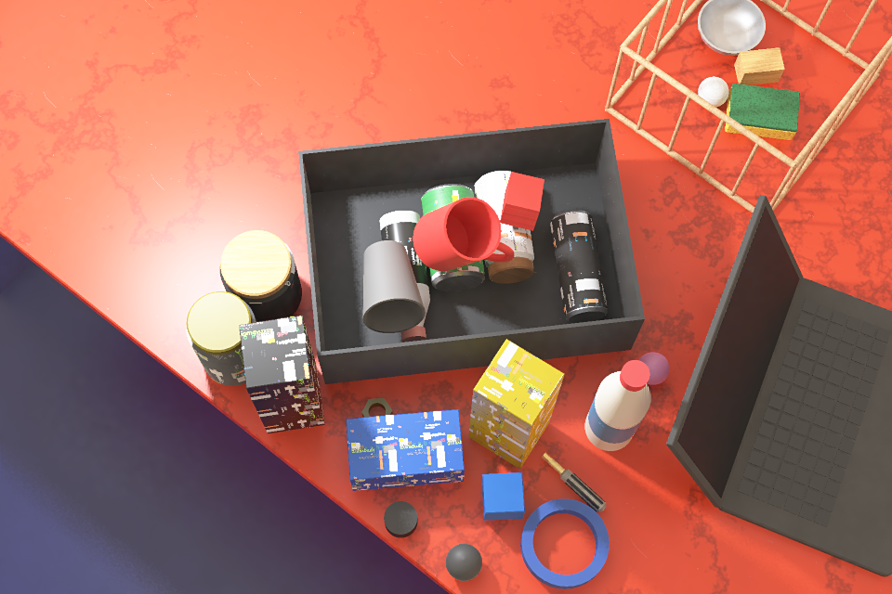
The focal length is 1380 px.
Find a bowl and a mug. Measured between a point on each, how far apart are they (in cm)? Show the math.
Bowl: at (731, 25), depth ≈ 185.9 cm
Mug: at (465, 234), depth ≈ 167.5 cm
Offset in the image plane ≈ 46.4 cm
Depth offset = 185.9 − 167.5 = 18.4 cm
Distance = √(offset in the image plane² + depth offset²) = √(46.4² + 18.4²) = 49.9 cm
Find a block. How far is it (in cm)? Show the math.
Position in the image: (759, 66)
Edges: (735, 69), (782, 64)
Span in the image = √((782 − 735)² + (69 − 64)²) = 47 px
Actual span ≈ 6.1 cm
Depth = focal length × actual span ÷ span in the image = 1380 × 6.1 ÷ 47 = 179.1 cm
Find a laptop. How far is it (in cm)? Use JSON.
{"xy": [793, 406], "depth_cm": 167.4}
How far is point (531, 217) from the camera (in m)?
1.66
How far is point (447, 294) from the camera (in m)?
1.73
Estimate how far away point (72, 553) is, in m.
2.29
